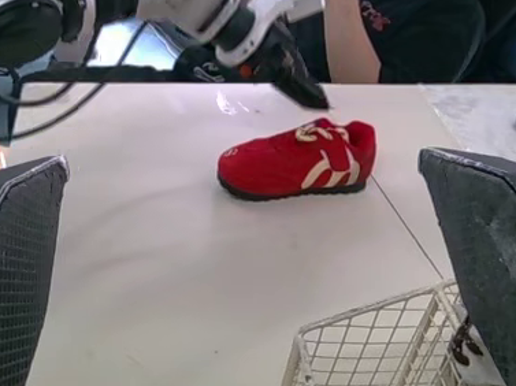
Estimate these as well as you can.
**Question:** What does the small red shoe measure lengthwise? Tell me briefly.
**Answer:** Somewhere around 6.4 inches.

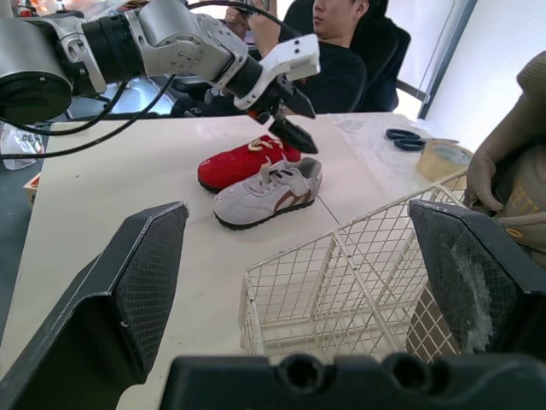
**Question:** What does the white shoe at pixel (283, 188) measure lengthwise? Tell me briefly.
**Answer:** Somewhere around 6.4 inches.

